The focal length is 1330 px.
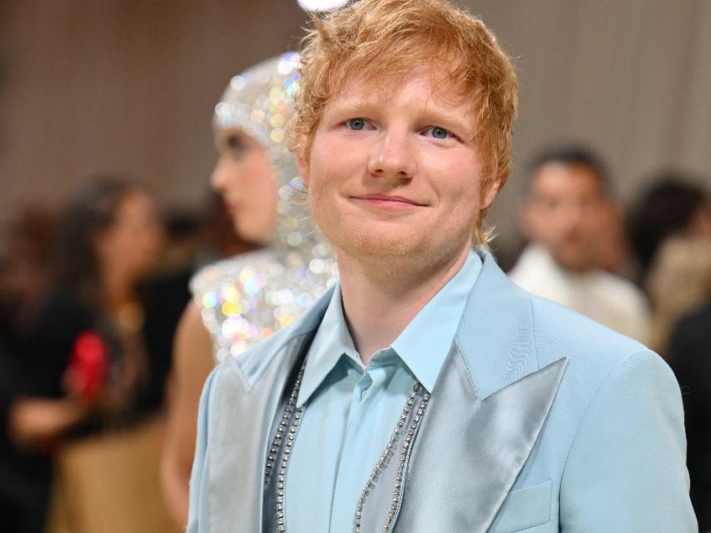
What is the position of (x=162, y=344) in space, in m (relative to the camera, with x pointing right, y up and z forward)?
(-0.66, -0.27, 4.55)

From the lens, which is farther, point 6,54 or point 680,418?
point 6,54

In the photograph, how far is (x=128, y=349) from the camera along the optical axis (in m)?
4.84

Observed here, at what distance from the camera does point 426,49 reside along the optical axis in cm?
152

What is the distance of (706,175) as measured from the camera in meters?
7.25

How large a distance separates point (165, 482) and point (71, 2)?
956 centimetres

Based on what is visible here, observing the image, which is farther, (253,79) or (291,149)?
(253,79)

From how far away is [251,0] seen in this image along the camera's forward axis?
10.6 meters

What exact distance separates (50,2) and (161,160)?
215 centimetres

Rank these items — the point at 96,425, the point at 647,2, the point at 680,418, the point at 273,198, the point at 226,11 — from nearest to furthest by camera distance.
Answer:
the point at 680,418 → the point at 273,198 → the point at 96,425 → the point at 647,2 → the point at 226,11

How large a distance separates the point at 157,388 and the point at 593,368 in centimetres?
336

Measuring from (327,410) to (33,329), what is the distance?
3.68 metres

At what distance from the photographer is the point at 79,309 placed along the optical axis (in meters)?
4.98

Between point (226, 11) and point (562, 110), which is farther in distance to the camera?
point (226, 11)

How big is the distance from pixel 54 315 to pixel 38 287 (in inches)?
66.4

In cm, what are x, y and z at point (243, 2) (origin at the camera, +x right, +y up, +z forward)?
(-89, 211, 1066)

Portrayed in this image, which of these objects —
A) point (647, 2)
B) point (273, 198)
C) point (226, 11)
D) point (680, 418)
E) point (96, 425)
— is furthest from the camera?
point (226, 11)

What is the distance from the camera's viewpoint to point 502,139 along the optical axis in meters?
1.59

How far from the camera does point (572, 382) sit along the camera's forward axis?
1.46 m

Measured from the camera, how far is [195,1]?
11086 mm

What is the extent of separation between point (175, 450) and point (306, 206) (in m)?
0.69

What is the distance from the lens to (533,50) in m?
8.20

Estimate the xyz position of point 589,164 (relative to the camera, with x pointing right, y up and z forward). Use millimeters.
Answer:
(855, 374, 4832)
